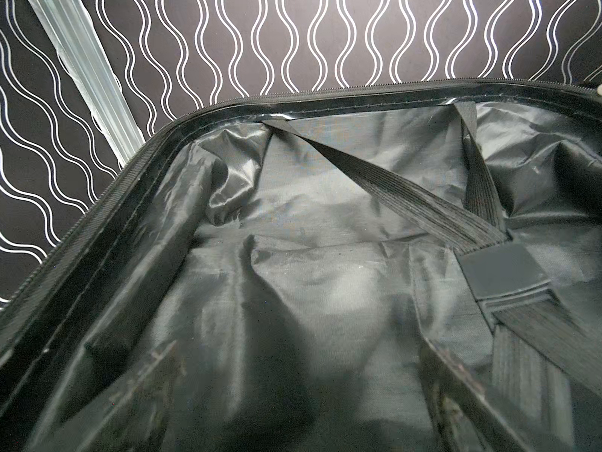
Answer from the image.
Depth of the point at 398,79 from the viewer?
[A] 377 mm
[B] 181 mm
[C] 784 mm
A
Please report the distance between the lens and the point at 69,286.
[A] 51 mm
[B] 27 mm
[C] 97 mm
C
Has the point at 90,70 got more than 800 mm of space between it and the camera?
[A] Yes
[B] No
B
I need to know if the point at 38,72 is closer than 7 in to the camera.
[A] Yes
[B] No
B
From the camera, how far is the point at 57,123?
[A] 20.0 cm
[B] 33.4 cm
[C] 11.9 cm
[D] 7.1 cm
B
